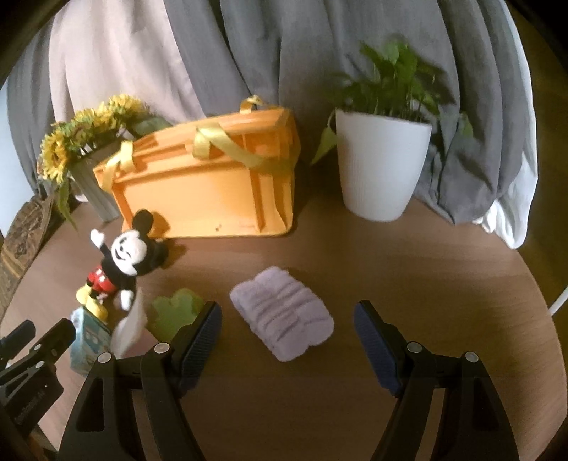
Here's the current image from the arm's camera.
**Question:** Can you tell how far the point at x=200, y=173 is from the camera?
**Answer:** 0.231 metres

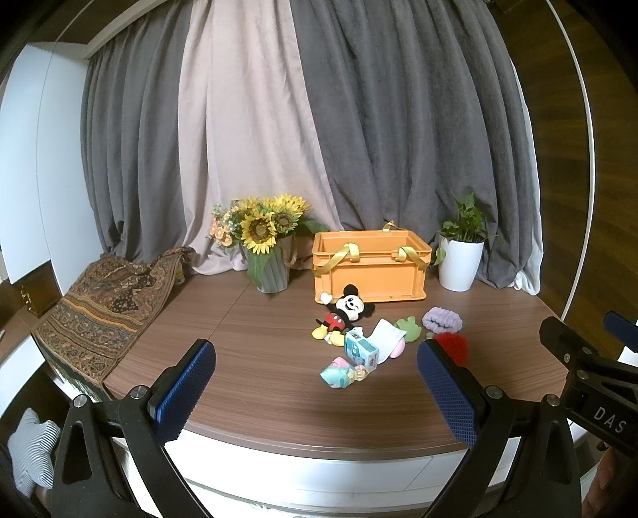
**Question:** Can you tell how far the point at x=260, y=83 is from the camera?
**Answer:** 0.570 metres

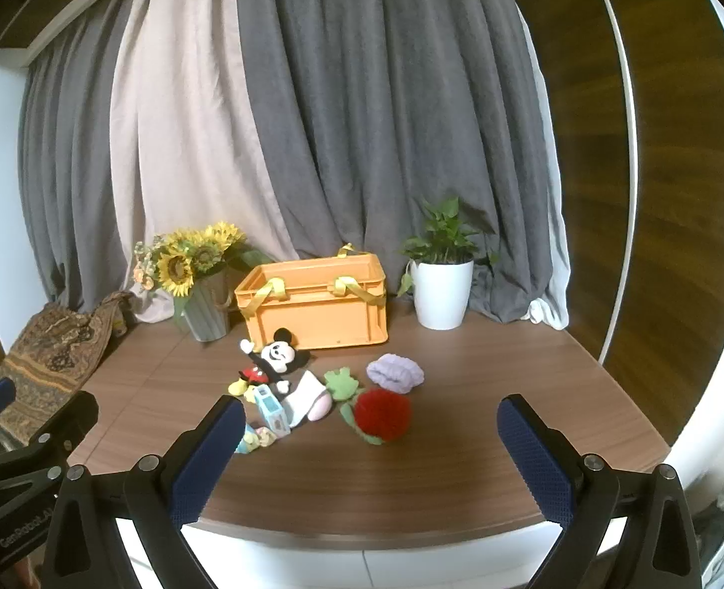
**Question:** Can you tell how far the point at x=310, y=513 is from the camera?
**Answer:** 0.283 metres

